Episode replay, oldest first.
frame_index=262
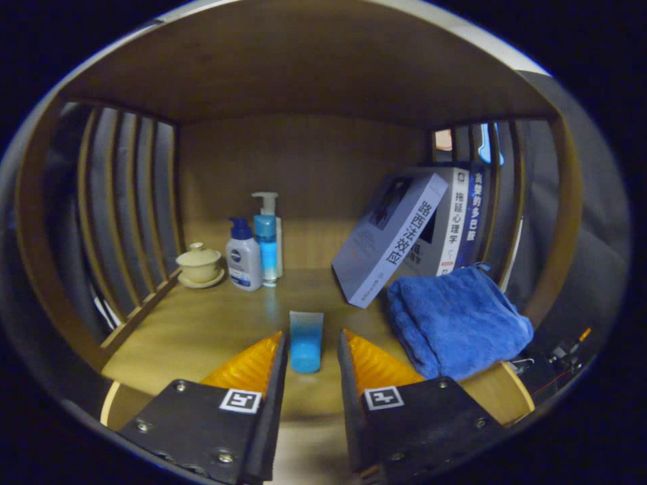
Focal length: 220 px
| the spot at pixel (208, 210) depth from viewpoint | 40 centimetres |
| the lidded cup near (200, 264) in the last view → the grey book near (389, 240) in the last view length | 31 centimetres |
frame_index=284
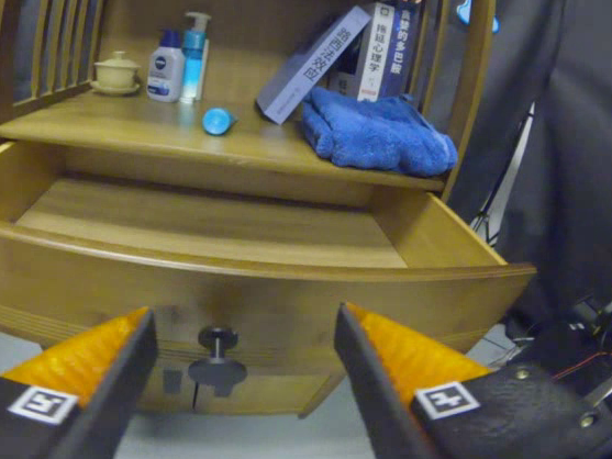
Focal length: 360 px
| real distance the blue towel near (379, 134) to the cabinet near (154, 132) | 26 centimetres |
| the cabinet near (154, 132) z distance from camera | 39 centimetres |
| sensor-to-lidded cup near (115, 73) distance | 48 centimetres |
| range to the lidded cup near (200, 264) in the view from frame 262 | 33 centimetres |
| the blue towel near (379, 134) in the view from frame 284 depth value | 38 centimetres |
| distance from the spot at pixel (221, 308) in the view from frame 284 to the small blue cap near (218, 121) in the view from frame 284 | 28 centimetres |
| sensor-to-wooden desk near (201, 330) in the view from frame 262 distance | 23 centimetres |
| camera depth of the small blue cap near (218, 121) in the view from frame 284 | 41 centimetres |
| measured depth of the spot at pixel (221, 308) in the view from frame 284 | 22 centimetres |
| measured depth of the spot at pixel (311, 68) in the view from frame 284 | 49 centimetres |
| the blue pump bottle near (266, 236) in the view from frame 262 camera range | 36 centimetres |
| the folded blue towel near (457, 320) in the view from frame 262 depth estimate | 19 centimetres |
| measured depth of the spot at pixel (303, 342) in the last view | 26 centimetres |
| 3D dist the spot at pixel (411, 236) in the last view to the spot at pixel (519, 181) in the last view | 84 centimetres |
